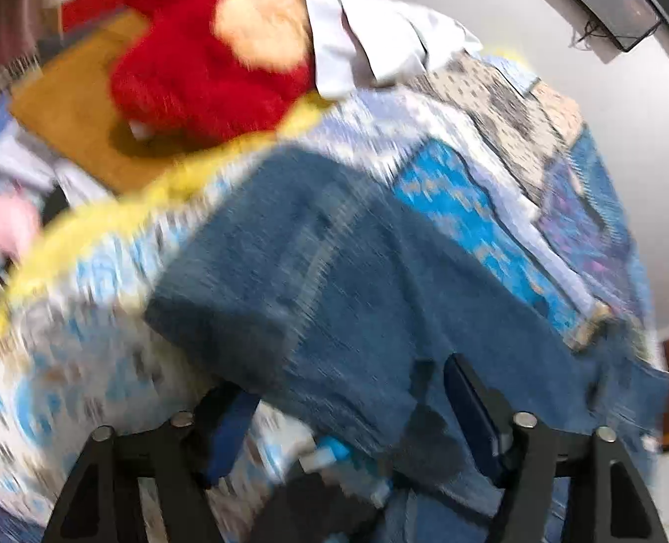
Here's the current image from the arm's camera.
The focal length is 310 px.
Quick one: depth of the point at (418, 357)? Answer in millimeters. No need to be exact.
117 mm.

Does the point at (287, 445) lie farther from the camera than the point at (602, 176)?
Nope.

Which sits further from the lens, the point at (580, 214) or the point at (175, 407)?
The point at (580, 214).

From where this photo was taken, how far away is the point at (240, 381)? Answer in millimeters. No need to be exact.
92 mm.

Can you tell how far the point at (612, 341) is from the camera? Answer in millimeters. No need to be exact.
220 mm.

